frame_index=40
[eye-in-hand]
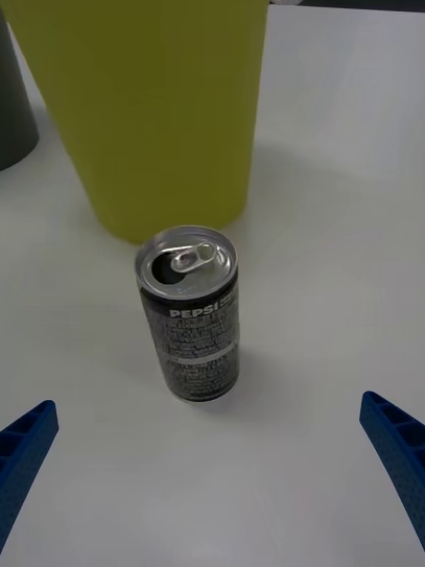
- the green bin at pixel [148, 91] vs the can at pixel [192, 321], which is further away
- The green bin
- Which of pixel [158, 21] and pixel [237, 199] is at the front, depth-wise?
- Pixel [158, 21]
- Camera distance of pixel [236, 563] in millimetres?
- 196 millimetres
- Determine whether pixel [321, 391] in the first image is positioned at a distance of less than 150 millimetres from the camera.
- No
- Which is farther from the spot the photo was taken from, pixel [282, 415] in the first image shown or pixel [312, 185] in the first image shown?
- Pixel [312, 185] in the first image shown
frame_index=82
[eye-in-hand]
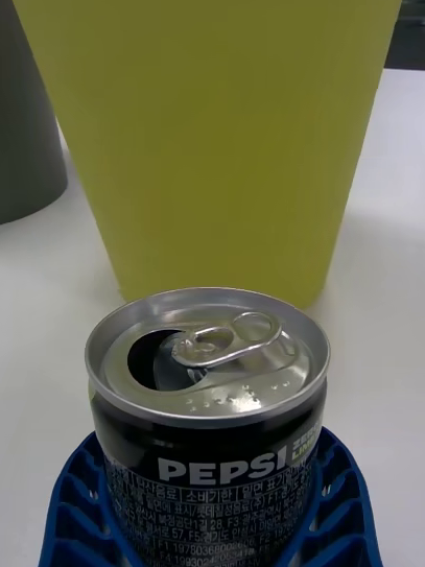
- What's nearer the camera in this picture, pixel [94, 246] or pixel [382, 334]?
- Pixel [382, 334]
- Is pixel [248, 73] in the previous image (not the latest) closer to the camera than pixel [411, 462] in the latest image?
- No
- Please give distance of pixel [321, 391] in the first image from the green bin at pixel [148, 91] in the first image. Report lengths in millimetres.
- 222 millimetres
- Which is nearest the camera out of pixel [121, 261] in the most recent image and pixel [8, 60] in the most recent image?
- Pixel [121, 261] in the most recent image
